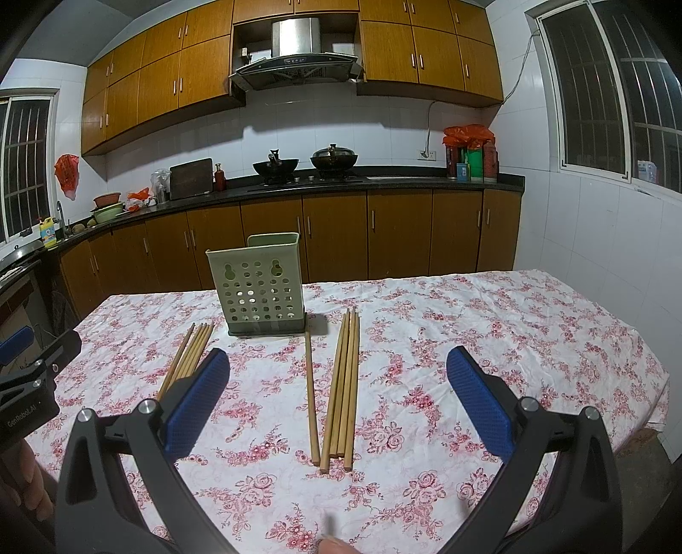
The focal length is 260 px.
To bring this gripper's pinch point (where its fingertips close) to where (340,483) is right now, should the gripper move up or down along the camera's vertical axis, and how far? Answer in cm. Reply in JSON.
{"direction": "down", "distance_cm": 14.5}

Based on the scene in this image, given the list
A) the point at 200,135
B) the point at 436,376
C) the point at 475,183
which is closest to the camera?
the point at 436,376

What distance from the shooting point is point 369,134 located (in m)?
1.851

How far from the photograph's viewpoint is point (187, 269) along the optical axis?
1.595 metres

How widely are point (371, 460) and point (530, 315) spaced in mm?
389

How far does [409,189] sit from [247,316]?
1.382m

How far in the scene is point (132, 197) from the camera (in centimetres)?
174.3

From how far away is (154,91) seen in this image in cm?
121.5

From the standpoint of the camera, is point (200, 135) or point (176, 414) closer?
point (176, 414)

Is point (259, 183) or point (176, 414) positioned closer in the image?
point (176, 414)

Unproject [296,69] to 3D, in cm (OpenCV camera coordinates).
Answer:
(-29.2, -140.4, 133.0)

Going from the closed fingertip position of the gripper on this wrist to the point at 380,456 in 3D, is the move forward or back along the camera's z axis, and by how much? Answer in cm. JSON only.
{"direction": "forward", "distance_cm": 7.6}

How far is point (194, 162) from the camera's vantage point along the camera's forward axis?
1790mm

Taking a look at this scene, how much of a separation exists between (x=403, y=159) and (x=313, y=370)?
2023mm

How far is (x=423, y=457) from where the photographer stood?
0.647 feet

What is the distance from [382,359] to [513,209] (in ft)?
5.987

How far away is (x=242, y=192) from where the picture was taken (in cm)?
153.4

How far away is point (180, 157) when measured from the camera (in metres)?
1.784

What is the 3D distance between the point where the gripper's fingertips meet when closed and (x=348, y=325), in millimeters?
286

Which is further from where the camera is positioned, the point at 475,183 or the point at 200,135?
the point at 200,135

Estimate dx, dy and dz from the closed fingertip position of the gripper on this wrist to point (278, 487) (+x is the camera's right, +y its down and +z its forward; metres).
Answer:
(-0.056, 0.150, 0.045)

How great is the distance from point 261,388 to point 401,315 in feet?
0.858

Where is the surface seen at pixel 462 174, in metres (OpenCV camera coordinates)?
(0.938, -0.787, 1.731)

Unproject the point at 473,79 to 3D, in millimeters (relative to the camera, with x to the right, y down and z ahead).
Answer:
(1008, -1492, 1346)

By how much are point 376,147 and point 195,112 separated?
1.490 meters

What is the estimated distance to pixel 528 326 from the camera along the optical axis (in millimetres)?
365

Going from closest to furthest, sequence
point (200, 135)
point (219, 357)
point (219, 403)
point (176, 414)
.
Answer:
point (176, 414) → point (219, 357) → point (219, 403) → point (200, 135)
